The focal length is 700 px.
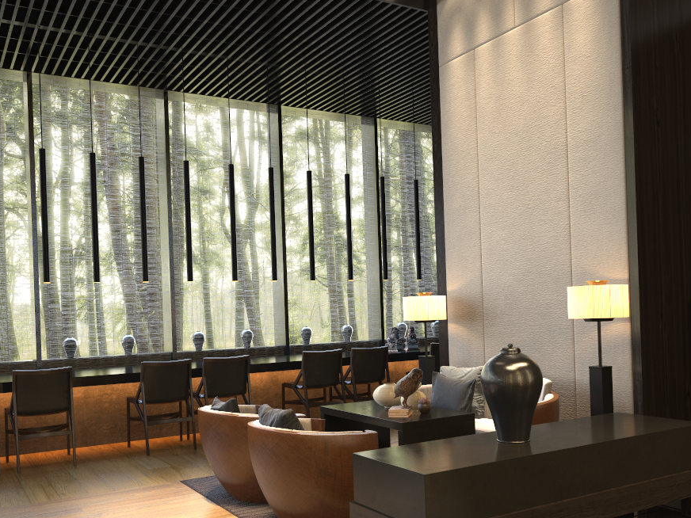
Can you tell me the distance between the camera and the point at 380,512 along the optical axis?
10.2ft

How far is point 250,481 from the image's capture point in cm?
433

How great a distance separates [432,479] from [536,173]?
3187 mm

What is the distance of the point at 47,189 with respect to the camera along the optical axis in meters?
7.85

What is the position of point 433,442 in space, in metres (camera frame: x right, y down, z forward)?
(0.45, 0.94, 3.53)

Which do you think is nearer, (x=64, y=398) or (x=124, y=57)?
(x=64, y=398)

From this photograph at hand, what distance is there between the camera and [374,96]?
29.9ft

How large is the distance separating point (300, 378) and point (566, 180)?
391 centimetres

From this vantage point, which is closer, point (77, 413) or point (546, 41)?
point (546, 41)

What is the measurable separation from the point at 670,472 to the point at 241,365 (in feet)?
13.3

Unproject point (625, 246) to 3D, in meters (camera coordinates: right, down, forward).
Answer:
(1.87, -0.08, 4.70)

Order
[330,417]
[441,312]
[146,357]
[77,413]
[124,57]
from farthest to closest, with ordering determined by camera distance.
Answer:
[146,357], [124,57], [77,413], [441,312], [330,417]

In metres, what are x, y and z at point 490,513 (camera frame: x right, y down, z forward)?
(0.64, 1.12, 3.00)

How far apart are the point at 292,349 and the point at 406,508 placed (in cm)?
634

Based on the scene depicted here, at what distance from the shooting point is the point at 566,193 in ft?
16.9

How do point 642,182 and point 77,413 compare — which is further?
point 77,413

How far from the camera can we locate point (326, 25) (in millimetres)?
6992

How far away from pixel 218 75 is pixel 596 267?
5004mm

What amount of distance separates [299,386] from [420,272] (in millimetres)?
2460

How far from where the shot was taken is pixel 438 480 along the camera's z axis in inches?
113

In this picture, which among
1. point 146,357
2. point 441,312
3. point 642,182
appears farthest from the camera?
point 146,357

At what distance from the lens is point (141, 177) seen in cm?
714

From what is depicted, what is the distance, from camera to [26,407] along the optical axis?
573 centimetres
